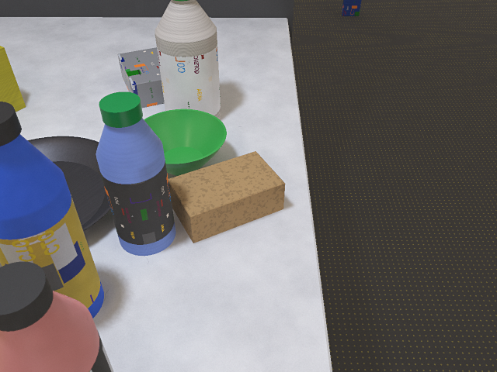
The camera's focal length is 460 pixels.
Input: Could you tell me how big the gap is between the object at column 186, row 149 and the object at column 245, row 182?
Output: 0.8 cm
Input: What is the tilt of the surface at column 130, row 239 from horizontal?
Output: 90 deg
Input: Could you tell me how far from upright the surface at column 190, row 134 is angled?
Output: 39 deg
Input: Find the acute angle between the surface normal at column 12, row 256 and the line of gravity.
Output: 90 deg
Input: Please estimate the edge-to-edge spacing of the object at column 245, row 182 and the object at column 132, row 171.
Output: 0.7 cm
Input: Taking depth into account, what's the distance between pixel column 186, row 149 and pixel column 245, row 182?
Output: 11.4 cm
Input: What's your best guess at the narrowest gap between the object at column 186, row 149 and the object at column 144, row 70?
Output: 8.7 cm
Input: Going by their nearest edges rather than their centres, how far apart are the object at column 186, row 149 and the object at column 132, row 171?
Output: 2.9 cm
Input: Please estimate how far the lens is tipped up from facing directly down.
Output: 49 deg
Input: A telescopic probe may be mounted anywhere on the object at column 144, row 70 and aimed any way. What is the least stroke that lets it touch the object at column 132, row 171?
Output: 20.2 cm
